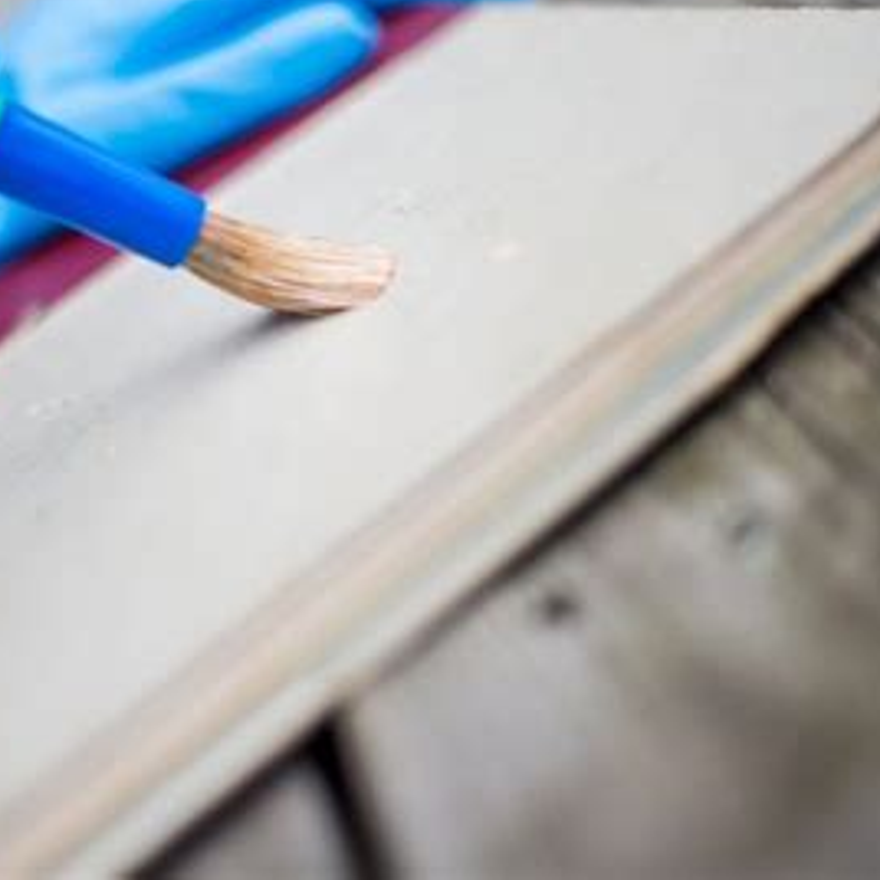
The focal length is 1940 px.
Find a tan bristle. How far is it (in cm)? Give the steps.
Position in the image: (287, 267)
Edge pixels: (192, 251), (385, 284)
Apparent size = √((385 - 192)² + (284 - 251)²) = 196 px
Real size ≈ 3.7 cm
Distance from the camera = focal length × real size / apparent size = 1940 × 3.7 / 196 = 36.6 cm
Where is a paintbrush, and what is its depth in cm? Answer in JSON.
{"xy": [83, 182], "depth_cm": 37.1}
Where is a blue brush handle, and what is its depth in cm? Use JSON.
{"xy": [90, 188], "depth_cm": 37.2}
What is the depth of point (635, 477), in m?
0.30
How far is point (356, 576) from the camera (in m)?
0.29
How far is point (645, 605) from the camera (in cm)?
28.1
